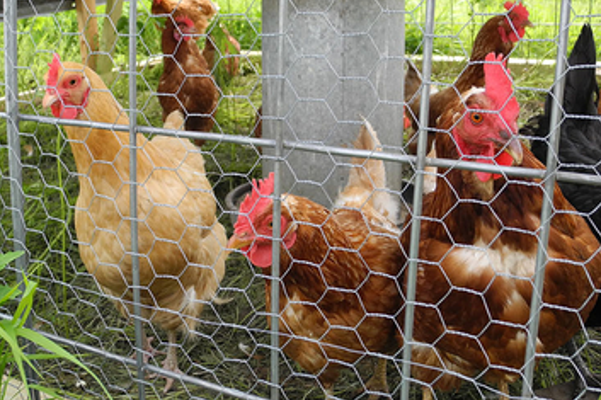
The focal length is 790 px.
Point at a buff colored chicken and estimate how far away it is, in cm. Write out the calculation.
Position in the image: (159, 208)
Opposite edges: (57, 55), (172, 382)
Apparent span = √((172 - 57)² + (382 - 55)²) = 347 px
Physical span ≈ 43.1 cm
Depth = focal length · physical span / apparent span = 790 · 43.1 / 347 = 98.1 cm
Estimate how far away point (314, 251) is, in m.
0.87
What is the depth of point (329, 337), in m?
0.89
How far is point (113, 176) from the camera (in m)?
0.96
